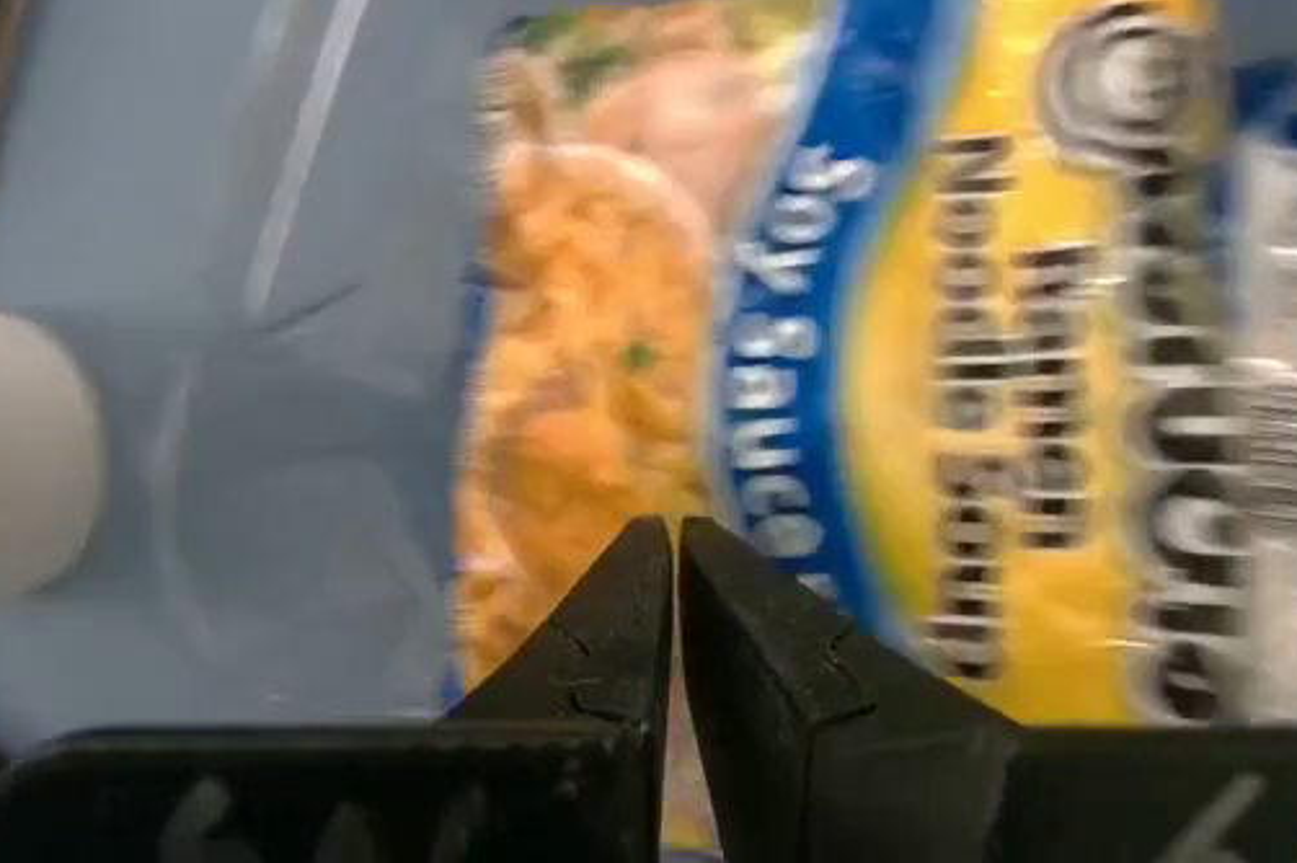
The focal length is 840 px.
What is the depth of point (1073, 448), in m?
0.10
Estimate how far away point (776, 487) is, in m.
0.11
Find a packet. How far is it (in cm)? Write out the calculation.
Position in the image: (851, 332)
Opposite edges: (479, 328), (1220, 328)
Apparent size = 1220 - 479 = 741 px
Real size: about 9.4 cm
Depth = focal length * real size / apparent size = 840 * 9.4 / 741 = 10.7 cm
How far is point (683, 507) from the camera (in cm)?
11.1
